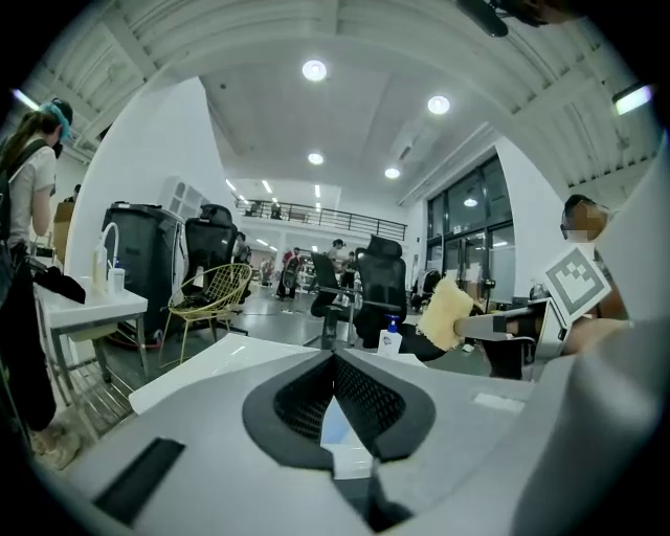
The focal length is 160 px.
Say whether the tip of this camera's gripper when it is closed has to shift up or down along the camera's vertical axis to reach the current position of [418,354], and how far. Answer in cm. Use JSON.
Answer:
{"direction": "down", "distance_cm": 34.6}

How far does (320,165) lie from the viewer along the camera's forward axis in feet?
16.789

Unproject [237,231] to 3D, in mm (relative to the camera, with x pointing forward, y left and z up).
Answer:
(1057, 708, 287)

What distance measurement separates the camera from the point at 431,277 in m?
4.085

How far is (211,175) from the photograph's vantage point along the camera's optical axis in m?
2.390

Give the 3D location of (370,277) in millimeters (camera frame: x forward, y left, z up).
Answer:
(1120, -271, -55)

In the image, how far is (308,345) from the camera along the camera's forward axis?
1481mm

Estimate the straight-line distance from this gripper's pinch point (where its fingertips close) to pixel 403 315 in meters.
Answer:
1.237

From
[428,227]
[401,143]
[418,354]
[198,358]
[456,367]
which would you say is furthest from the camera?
[428,227]

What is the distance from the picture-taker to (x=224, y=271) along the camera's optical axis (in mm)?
1021

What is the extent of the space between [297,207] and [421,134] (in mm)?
4634

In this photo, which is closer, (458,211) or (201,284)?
(201,284)

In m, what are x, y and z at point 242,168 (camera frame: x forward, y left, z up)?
(4.976, 3.458, 3.943)

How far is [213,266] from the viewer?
3.415 ft

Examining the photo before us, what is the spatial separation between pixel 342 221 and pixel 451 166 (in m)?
3.948

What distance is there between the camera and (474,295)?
2.893 metres

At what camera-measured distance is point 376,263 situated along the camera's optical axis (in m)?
1.182

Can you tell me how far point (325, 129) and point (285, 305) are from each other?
16.620 ft

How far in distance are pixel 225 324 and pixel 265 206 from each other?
5.459 m

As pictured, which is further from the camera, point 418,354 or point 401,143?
point 401,143

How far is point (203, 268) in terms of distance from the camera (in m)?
1.002

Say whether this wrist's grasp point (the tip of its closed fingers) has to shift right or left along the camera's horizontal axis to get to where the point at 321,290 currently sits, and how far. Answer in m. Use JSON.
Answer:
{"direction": "left", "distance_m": 0.097}

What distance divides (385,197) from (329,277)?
5.361 meters

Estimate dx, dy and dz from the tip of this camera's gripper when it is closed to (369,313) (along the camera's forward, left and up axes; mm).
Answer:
(807, -211, -206)

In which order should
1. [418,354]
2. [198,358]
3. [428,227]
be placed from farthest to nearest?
[428,227] > [418,354] > [198,358]

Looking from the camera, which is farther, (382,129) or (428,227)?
(428,227)

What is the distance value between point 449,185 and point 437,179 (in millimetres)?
439
